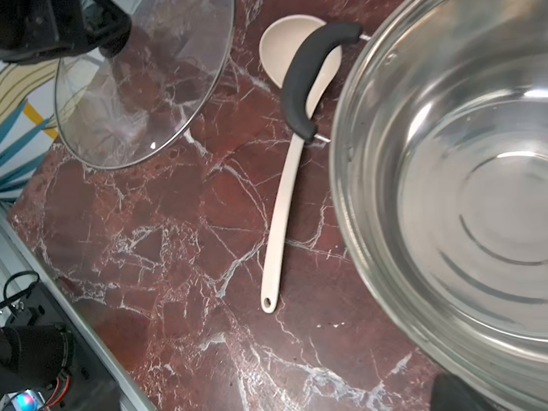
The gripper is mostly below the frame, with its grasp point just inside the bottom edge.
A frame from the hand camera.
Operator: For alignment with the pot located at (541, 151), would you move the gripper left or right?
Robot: From what I can see, right.
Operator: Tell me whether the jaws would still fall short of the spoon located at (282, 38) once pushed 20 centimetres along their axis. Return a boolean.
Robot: true
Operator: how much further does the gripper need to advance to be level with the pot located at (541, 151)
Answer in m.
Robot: About 0.199 metres, forward only.
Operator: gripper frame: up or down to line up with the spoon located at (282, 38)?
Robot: Go up.
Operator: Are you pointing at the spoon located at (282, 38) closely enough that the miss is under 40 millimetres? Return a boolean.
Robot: false
